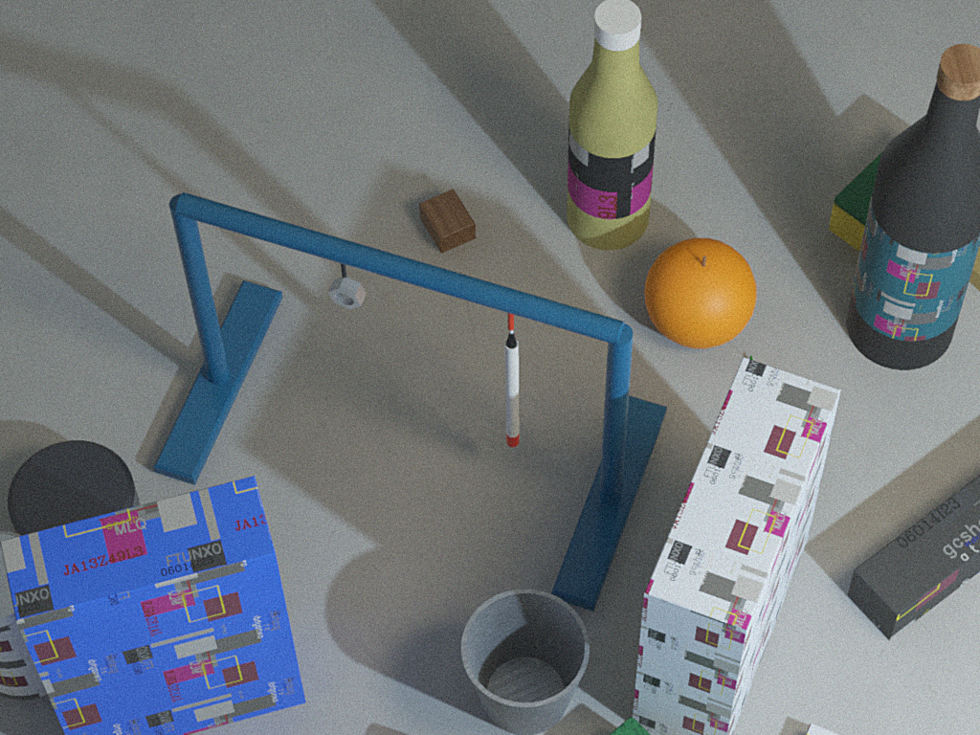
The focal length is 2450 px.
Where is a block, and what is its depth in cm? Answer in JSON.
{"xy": [447, 220], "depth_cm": 175.7}
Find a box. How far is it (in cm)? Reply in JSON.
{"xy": [158, 615], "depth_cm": 142.6}
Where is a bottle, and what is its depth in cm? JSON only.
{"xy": [922, 227], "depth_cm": 156.0}
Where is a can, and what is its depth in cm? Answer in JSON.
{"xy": [69, 486], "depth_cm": 163.6}
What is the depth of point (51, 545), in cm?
140.6
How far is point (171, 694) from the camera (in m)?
1.522
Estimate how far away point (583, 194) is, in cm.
171.8
